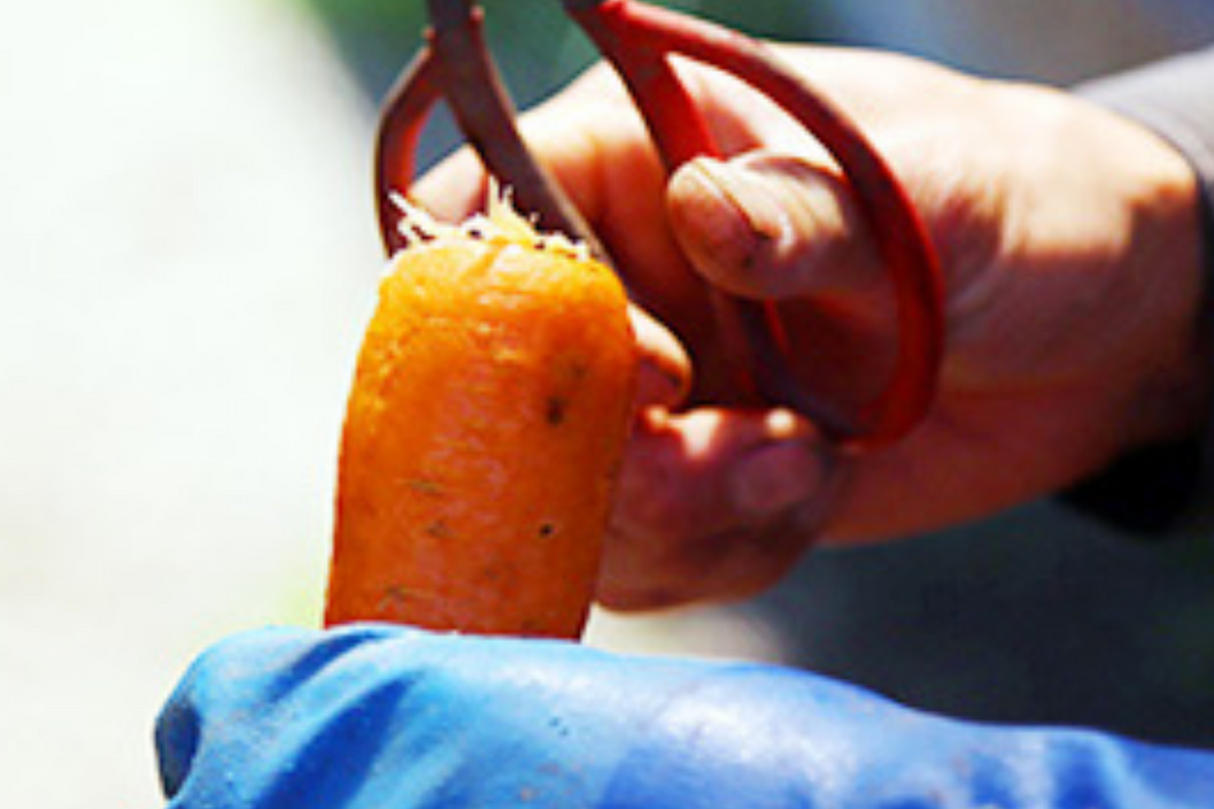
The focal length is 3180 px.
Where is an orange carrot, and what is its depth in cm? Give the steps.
Pixel: (484, 434)
Endpoints: (445, 630), (524, 222)
Span in the image = √((524 - 445)² + (630 - 222)²) = 416 px
Physical span ≈ 6.7 cm
Depth = focal length × physical span / span in the image = 3180 × 6.7 / 416 = 51.2 cm
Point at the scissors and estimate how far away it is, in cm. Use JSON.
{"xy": [613, 24], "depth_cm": 56.0}
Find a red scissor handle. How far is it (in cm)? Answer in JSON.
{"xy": [859, 167], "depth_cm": 55.8}
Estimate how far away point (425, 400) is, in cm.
51.1
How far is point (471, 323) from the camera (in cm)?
51.0
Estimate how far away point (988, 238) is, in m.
0.62
